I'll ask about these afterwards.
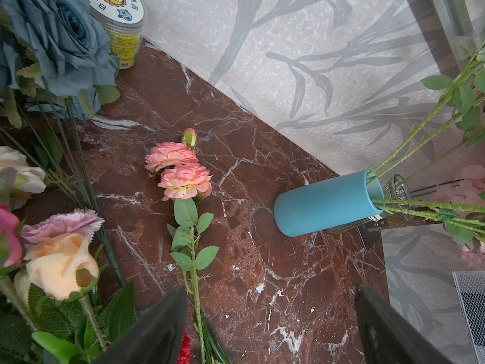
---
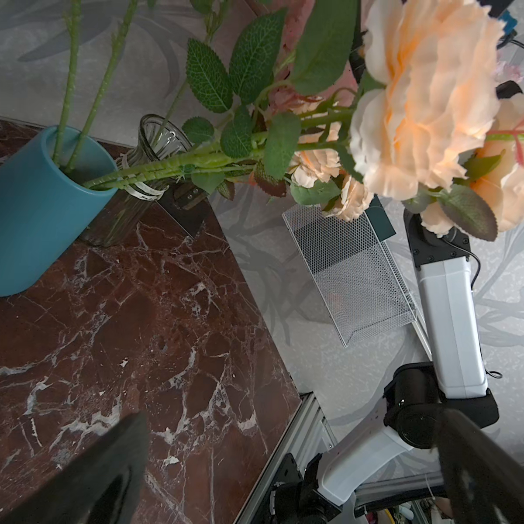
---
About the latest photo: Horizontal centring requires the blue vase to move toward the right.
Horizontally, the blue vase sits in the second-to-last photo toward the right.
